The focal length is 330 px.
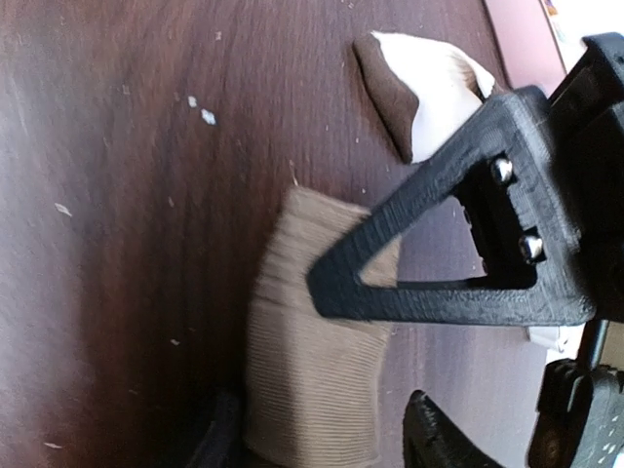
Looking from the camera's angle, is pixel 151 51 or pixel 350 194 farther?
pixel 350 194

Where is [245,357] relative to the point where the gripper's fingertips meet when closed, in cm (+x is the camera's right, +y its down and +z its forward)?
(-2.5, -1.4, 0.7)

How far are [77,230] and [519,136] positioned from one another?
0.115 m

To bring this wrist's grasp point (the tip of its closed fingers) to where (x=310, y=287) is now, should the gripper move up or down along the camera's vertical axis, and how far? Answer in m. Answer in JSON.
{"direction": "up", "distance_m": 0.038}

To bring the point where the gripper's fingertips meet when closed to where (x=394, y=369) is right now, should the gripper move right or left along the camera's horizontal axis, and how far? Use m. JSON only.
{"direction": "right", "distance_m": 0.036}

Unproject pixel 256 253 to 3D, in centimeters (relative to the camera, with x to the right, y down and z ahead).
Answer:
(-1.9, 0.7, 10.5)

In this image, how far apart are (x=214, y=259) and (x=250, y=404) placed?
0.046 m

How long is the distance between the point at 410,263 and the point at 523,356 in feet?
0.940

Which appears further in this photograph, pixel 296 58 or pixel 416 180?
pixel 296 58

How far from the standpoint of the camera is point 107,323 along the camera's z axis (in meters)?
0.073

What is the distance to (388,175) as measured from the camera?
0.502 ft

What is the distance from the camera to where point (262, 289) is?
9.8 centimetres

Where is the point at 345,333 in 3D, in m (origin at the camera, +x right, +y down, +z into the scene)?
(0.009, 0.030, 0.095)

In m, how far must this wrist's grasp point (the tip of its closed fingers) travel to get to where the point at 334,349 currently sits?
0.021

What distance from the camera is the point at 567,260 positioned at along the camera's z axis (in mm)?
64

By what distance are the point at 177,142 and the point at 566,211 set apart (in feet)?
0.351

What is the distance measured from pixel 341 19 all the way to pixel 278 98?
0.222 ft

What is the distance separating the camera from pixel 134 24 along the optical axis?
0.078 meters

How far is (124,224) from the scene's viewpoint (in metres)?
0.078

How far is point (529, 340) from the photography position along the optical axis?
34.1cm

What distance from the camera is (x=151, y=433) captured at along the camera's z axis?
0.076 meters

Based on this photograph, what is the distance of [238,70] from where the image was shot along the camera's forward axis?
10.3cm

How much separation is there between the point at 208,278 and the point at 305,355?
1.42 inches

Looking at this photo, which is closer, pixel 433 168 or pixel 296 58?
pixel 433 168

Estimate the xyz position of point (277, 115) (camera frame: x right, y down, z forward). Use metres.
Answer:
(-0.014, -0.041, 0.113)
